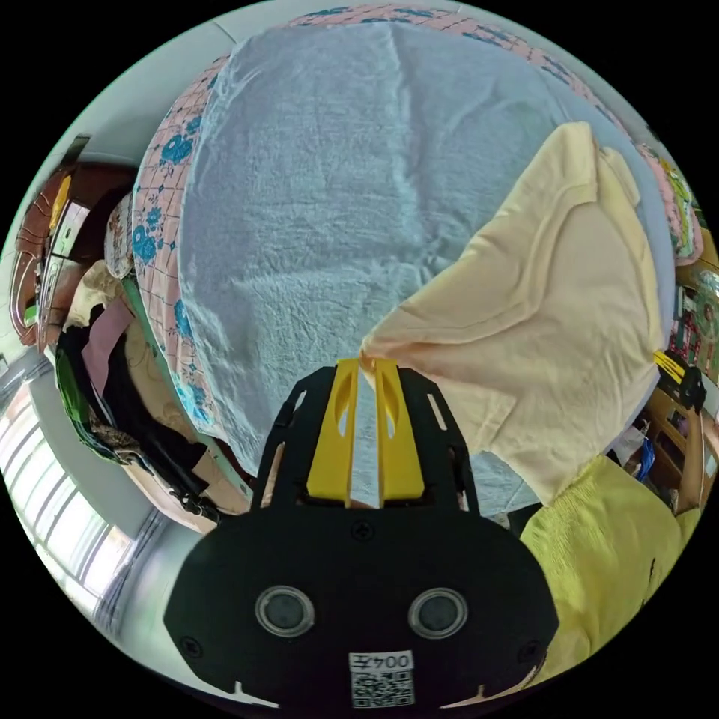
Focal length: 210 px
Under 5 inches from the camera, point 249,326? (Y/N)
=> N
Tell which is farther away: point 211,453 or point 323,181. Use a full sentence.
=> Of point 211,453 and point 323,181, the more remote from the camera is point 211,453.
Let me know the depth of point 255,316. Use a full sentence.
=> Point 255,316 appears at a camera distance of 11.1 inches.
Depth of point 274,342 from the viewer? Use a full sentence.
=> The photo places point 274,342 at a depth of 11.8 inches.
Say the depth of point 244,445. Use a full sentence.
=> From the lens, point 244,445 is about 14.5 inches away.
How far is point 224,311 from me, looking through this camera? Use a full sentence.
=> Point 224,311 has a depth from the camera of 10.6 inches.
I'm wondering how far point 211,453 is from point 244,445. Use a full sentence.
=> Taking depth into account, point 244,445 and point 211,453 are 50.6 inches apart.
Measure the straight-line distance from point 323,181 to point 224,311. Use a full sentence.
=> Between point 323,181 and point 224,311, the distance is 9.0 inches.
